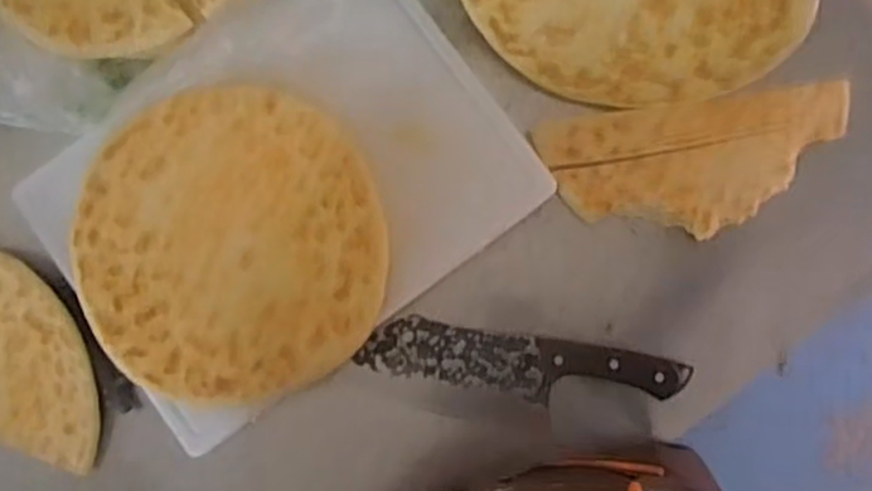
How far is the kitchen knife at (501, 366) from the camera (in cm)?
70.3
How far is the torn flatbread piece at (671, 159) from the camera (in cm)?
70.7
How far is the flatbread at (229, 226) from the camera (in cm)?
68.8
